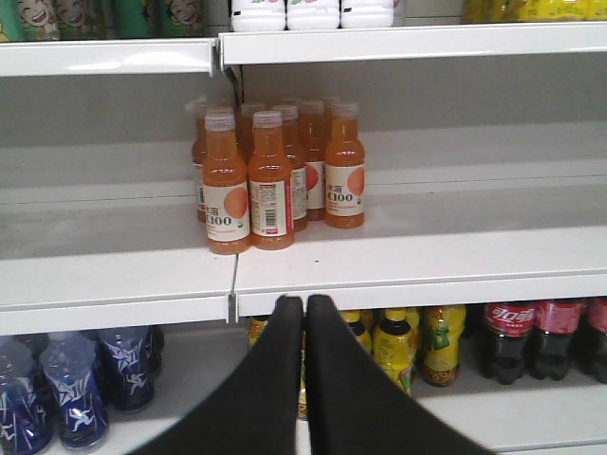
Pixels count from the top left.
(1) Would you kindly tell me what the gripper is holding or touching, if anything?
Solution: The gripper doesn't appear to be holding or touching anything.
(2) nearer the camera? point column 211, row 123 or point column 453, row 421
Format: JSON
Solution: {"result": "point column 211, row 123"}
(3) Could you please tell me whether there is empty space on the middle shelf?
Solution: Yes, there is empty space on the middle shelf.
(4) Is point column 506, row 434 more remote from the camera than the white shelf at column 379, row 280? Format: JSON
Solution: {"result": true}
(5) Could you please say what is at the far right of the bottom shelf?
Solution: Dark bottles with red labels
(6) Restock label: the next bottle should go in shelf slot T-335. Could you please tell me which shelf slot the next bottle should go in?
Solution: The next bottle should go in shelf slot T-335.
